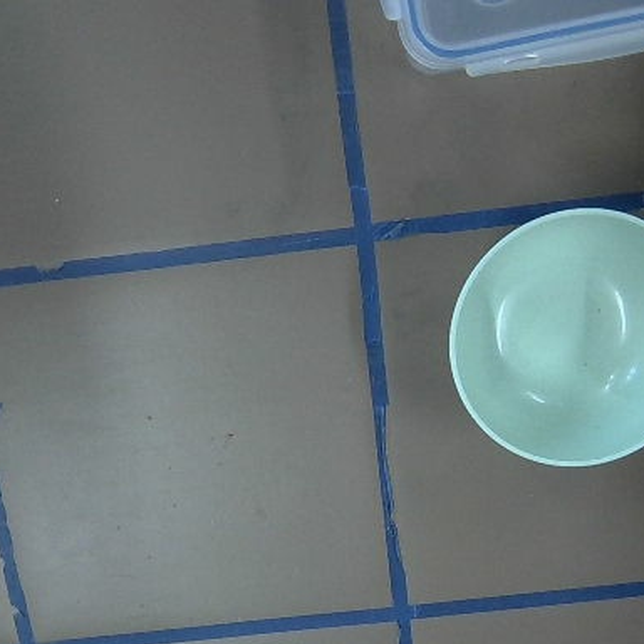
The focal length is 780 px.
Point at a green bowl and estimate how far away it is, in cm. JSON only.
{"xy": [582, 317], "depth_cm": 45.2}
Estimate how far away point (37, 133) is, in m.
0.435
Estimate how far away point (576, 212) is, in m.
0.389
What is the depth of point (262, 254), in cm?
45.0
